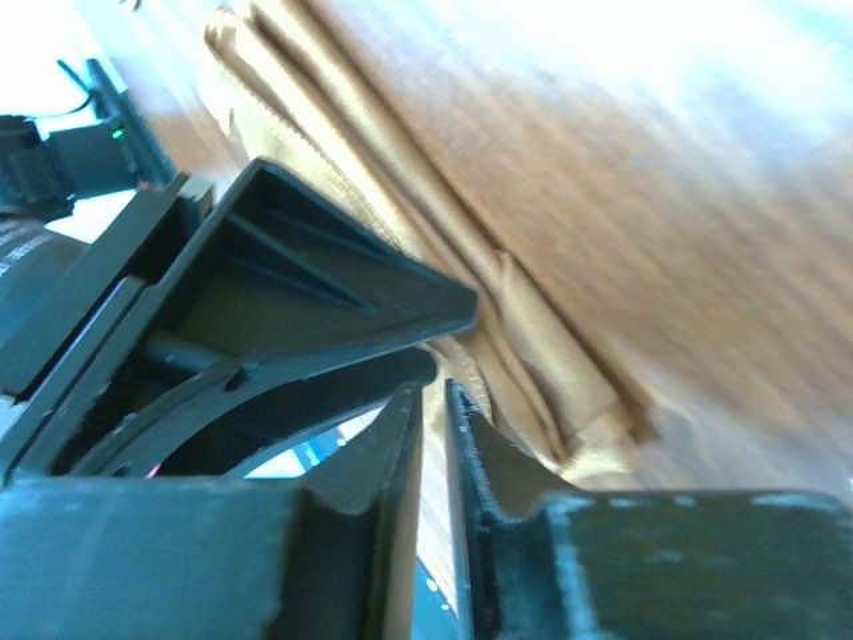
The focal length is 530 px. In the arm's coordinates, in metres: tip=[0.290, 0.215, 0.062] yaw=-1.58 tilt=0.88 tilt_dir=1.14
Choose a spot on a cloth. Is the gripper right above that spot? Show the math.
Cloth: at (285, 92)
Going straight down, the gripper lands at: (547, 326)
Offset right in the picture ~ -0.132 m
Offset up in the picture ~ 0.063 m
Picture right, in the arm's axes = (cos(yaw), sin(yaw)) = (cos(-1.58), sin(-1.58)) = (-0.009, -1.000)
Picture up, in the arm's axes = (-sin(yaw), cos(yaw)) = (1.000, -0.009)
Move = offset right * picture right + offset up * picture up = -0.132 * (-0.009, -1.000) + 0.063 * (1.000, -0.009) = (0.064, 0.131) m
Goal = tip + move = (0.290, 0.215) + (0.064, 0.131) = (0.354, 0.346) m
Length of the move = sqrt(0.064**2 + 0.131**2) = 0.146 m
Lined up (within 0.02 m)? 0.146 >= 0.02, so no
